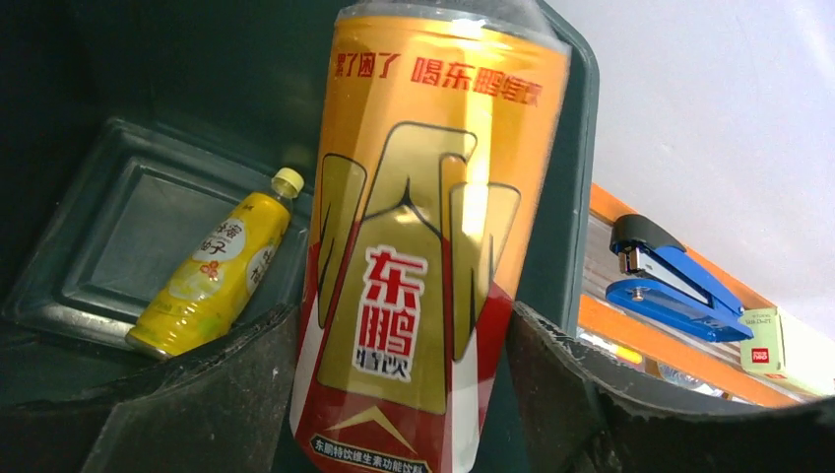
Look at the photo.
<question>Suppose the blue stapler seen at (670,276) stays put and the yellow bottle seen at (212,276) gets nudged toward it. Seen from the camera, does the yellow bottle seen at (212,276) slide left or right?
[A] right [B] left</question>
<answer>A</answer>
<question>From the camera's viewpoint, on which side of the blue stapler seen at (670,276) is the gold-and-red labelled bottle seen at (423,245) not located: right or left?
[A] right [B] left</question>
<answer>A</answer>
<question>Counting the gold-and-red labelled bottle seen at (423,245) and the yellow bottle seen at (212,276), how many lie further right in the image than the yellow bottle seen at (212,276): one or none?
[A] one [B] none</question>
<answer>A</answer>
<question>Suppose a cable pulls the blue stapler seen at (670,276) and the gold-and-red labelled bottle seen at (423,245) toward the lens at the same speed. Does the blue stapler seen at (670,276) arrive first?
[A] yes [B] no</question>
<answer>B</answer>
<question>In a camera frame with z pointing forward, is the z-offset from the blue stapler seen at (670,276) to the gold-and-red labelled bottle seen at (423,245) negative or positive?
[A] negative [B] positive</question>
<answer>A</answer>
